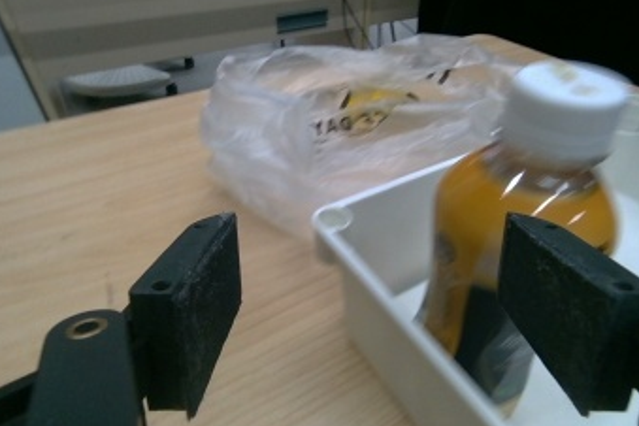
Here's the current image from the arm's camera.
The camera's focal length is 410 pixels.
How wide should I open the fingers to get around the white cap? 32 mm
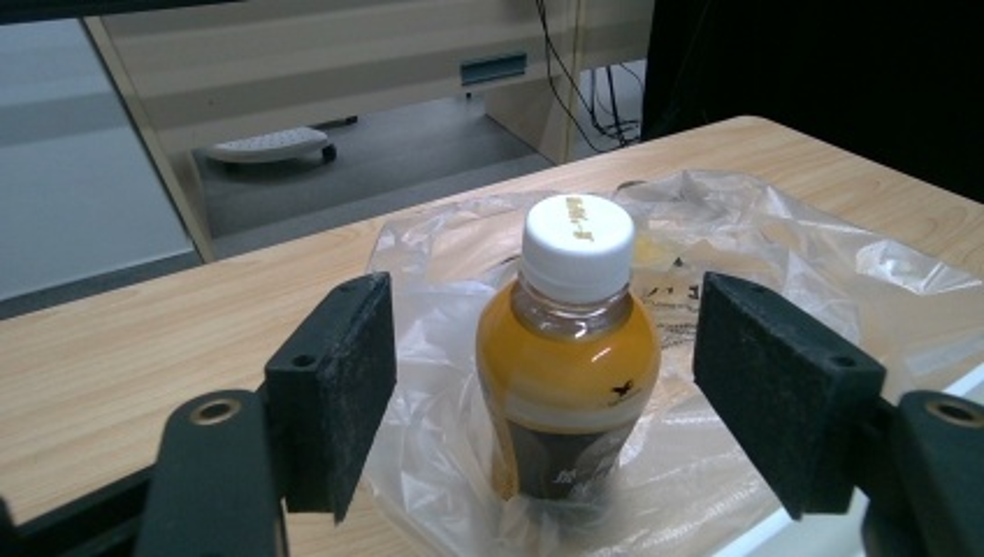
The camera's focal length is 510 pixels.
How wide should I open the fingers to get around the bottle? 54 mm
